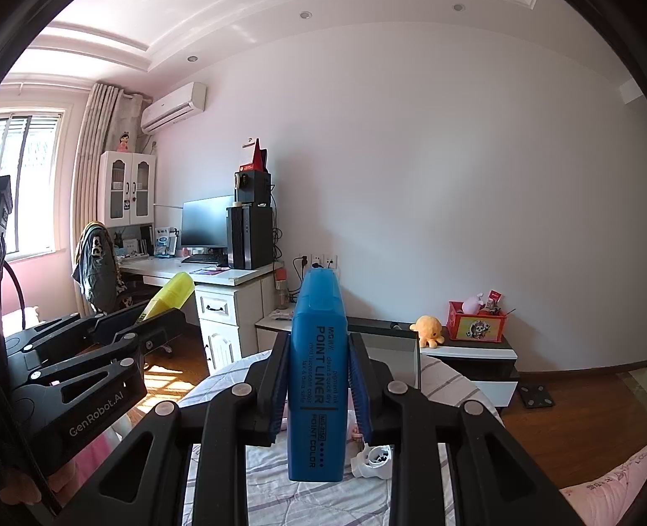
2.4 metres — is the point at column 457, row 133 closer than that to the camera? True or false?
true

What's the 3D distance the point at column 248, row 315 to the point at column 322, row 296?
1.4 metres

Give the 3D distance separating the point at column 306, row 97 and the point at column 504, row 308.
1.9 metres

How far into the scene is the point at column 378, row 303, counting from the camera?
1.6 metres

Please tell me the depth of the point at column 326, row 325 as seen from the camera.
0.1 metres

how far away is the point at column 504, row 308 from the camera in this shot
1.3 metres

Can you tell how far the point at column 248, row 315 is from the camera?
1.4 metres

